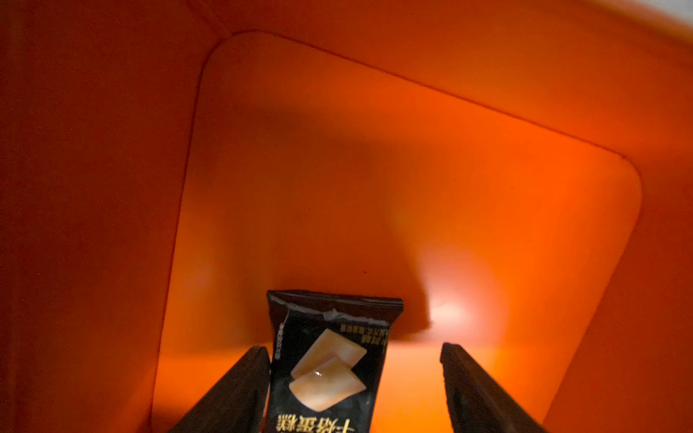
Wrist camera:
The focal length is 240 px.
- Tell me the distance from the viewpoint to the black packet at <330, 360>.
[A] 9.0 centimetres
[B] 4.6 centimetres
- A
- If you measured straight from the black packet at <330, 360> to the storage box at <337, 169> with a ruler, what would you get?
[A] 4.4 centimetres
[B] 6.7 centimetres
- B
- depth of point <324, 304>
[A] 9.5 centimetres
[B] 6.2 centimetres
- A
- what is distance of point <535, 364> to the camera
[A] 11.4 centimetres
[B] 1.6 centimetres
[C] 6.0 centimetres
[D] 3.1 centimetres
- A
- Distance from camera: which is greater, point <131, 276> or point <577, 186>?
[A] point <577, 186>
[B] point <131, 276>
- A
